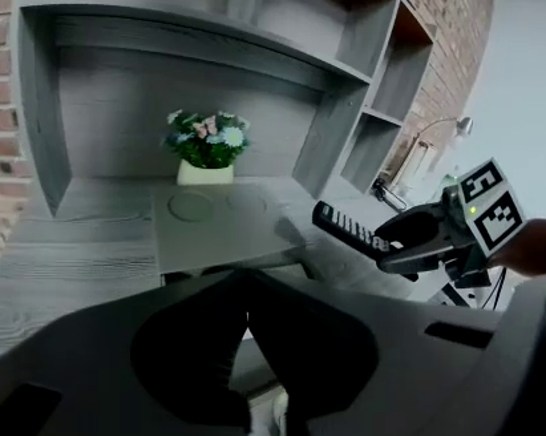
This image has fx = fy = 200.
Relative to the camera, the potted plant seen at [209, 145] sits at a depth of 36.0 cm.
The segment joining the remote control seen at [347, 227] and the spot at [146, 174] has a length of 43.3 cm.
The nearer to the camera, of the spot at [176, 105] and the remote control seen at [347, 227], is the remote control seen at [347, 227].
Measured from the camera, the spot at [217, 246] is 28.8 cm away.
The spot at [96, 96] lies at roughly 23.7 cm from the camera.
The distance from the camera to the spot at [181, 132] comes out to 33.6 cm.
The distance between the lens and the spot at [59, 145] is 23.4 cm.
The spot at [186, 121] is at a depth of 32.0 cm.
